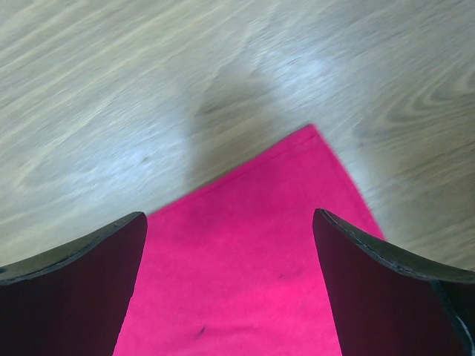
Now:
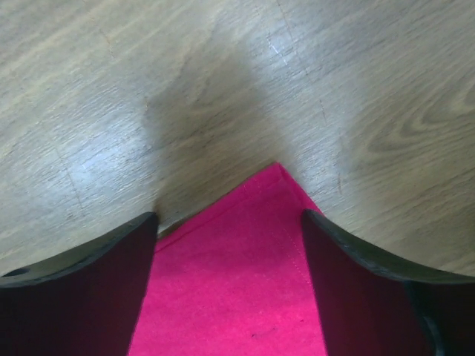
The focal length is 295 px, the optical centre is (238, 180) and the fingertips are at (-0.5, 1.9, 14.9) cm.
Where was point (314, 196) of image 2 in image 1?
[339, 155]
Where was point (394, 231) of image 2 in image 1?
[406, 191]
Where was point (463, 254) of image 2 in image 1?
[466, 217]
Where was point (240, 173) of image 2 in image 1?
[278, 133]
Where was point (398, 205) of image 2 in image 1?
[410, 168]
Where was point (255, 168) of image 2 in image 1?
[291, 129]
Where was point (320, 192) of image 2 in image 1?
[344, 151]
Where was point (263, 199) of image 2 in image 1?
[298, 153]
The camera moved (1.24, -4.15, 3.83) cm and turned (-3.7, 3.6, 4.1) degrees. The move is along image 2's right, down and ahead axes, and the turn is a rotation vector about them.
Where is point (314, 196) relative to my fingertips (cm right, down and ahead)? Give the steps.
Same point in image 1: (339, 155)
Lens distortion: small
Without the rotation = (339, 155) rotated by (3.7, -3.6, -4.1) degrees = (317, 130)
Parallax in y = 130 - 196 = -66 px
Pixels from centre = 130 - 180 = -50 px
Depth = (focal length * move down - pixels from centre * move ahead) / parallax = (295 * (-4.15) - (-50) * 3.83) / (-66) = (-1224.25 - (-191.5)) / (-66) = -1032.75 / (-66) = 15.6 cm
Right of the camera = (x - centre x) * depth / focal length = (314 - 238) * 15.6 / 295 = 4.0 cm
Down from the camera = (y - centre y) * depth / focal length = (196 - 180) * 15.6 / 295 = 0.8 cm
Offset = (right, down, depth) - fingertips = (4.0, 0.8, 15.6) - (-0.5, 1.9, 14.9) = (4.5, -1.1, 0.7) cm
Would closing now pinch that exact spot? maybe
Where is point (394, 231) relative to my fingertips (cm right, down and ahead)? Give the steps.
Same point in image 1: (406, 191)
Lens distortion: small
Without the rotation = (406, 191) rotated by (3.7, -3.6, -4.1) degrees = (382, 161)
Parallax in y = 161 - 231 = -70 px
Pixels from centre = 161 - 180 = -19 px
Depth = (focal length * move down - pixels from centre * move ahead) / parallax = (295 * (-4.15) - (-19) * 3.83) / (-70) = (-1224.25 - (-72.77)) / (-70) = -1151.48 / (-70) = 16.4 cm
Right of the camera = (x - centre x) * depth / focal length = (394 - 238) * 16.4 / 295 = 8.7 cm
Down from the camera = (y - centre y) * depth / focal length = (231 - 180) * 16.4 / 295 = 2.8 cm
Offset = (right, down, depth) - fingertips = (8.7, 2.8, 16.4) - (-0.5, 1.9, 14.9) = (9.2, 0.9, 1.5) cm
Would closing now pinch that exact spot? no
